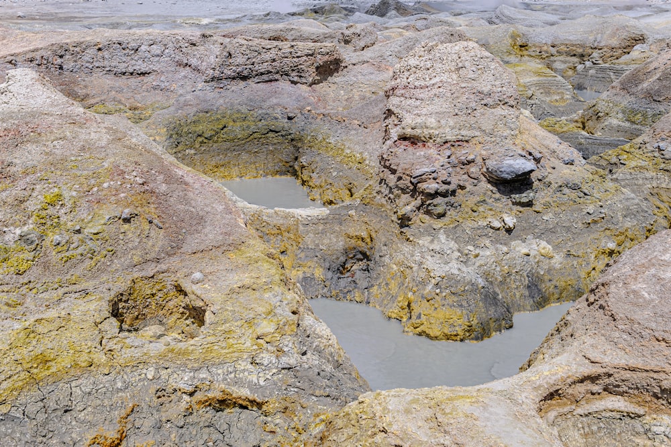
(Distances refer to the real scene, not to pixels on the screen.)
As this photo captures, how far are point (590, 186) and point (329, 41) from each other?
732 centimetres

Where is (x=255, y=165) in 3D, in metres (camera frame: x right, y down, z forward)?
(-1.23, -0.90, 8.58)

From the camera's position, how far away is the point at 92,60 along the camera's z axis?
350 inches

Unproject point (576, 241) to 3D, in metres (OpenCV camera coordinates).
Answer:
(2.48, 0.19, 5.71)

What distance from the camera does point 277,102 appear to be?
8617 mm

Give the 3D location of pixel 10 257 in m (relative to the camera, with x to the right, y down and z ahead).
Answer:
(-2.01, 0.21, 3.43)

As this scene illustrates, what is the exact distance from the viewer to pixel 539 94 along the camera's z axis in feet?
39.4

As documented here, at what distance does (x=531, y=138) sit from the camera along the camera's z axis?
6285 millimetres

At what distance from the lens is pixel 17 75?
507 centimetres

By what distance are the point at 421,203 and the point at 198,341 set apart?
317 centimetres

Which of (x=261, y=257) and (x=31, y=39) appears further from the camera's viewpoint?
(x=31, y=39)

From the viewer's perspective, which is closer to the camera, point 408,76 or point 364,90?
point 408,76

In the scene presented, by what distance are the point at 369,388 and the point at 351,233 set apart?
2514mm

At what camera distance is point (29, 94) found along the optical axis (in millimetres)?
4805

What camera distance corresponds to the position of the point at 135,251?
372 centimetres

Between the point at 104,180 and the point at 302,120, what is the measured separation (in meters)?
4.70

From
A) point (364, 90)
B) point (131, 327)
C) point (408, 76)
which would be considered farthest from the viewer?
point (364, 90)

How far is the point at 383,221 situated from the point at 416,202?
423 mm

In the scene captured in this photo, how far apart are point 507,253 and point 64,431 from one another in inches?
164

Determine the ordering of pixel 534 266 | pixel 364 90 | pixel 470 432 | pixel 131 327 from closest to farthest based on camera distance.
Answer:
pixel 470 432
pixel 131 327
pixel 534 266
pixel 364 90

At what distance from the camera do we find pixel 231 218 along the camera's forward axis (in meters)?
4.19

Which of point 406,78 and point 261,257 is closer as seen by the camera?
point 261,257

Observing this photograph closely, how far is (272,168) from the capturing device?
28.2 feet
